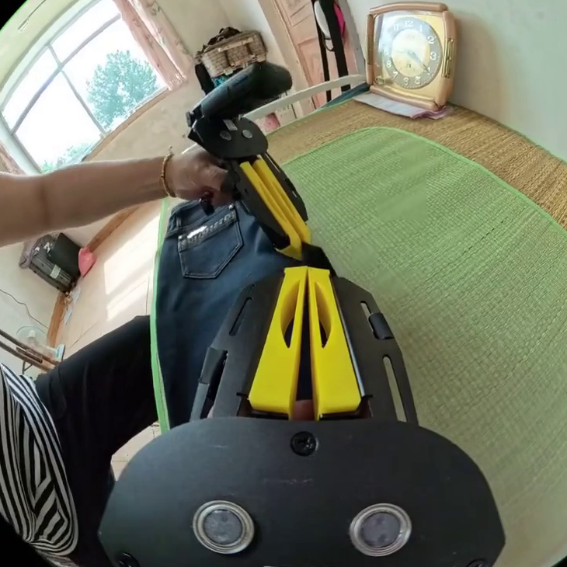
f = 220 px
The surface at (333, 347) further away than the surface at (300, 179)?
1) Yes
2) No
Answer:
2
distance from the surface at (149, 411) to the surface at (426, 175)?
1) 70 centimeters
2) 311 centimeters
3) 147 centimeters
Answer:
1
Distance of the surface at (300, 179) relative to the surface at (363, 218)?
1) 19 centimeters
2) 29 centimeters
3) 43 centimeters
Answer:
1
What's the range from the camera to the surface at (363, 218)?
1) 50 centimeters
2) 32 centimeters
3) 79 centimeters
4) 20 centimeters
Answer:
2
How far does the surface at (436, 407) lie from the point of view of this shot?
1) 17 centimeters
2) 8 centimeters
Answer:
1
